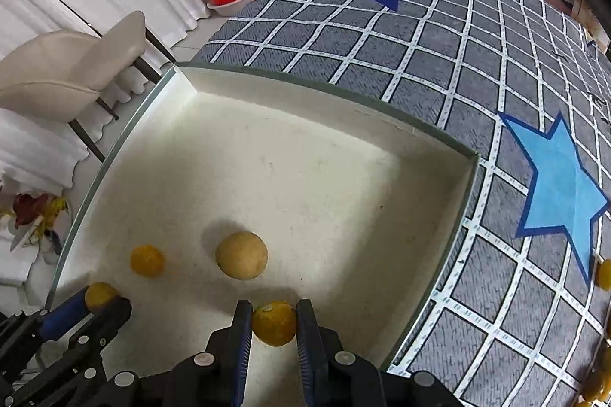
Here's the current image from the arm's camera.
Question: To push the small orange fruit @ column 148, row 260 away from the tan round fruit @ column 241, row 255, which side of the small orange fruit @ column 148, row 260 does my hand go on, left or right, from the camera's view?
Answer: right

Question: In image pixels, stepping by dx = x of the tan round fruit @ column 241, row 255 minus x of the small orange fruit @ column 148, row 260 moves you which way, right or left?
Answer: right

